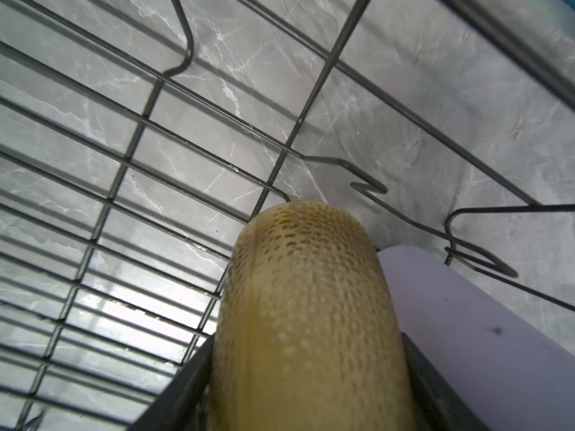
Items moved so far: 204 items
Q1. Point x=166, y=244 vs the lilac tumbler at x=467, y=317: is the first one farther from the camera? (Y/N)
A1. Y

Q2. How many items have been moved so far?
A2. 204 items

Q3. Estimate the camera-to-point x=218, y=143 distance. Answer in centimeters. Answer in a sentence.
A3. I'd say 16.9 cm.

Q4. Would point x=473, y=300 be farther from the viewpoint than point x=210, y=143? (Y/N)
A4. N

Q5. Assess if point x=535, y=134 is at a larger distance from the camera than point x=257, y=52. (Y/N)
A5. Y

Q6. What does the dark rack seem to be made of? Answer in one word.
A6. Metal

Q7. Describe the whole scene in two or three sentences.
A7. A dotted, olive-amber rounded object is in the foreground, with dark gripper parts beside it, above a dark wire rack. A smooth lilac object sits to its right. Beneath the rack is a grey surface with pale marble-like veins.

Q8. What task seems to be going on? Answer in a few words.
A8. Handling an item at a rack

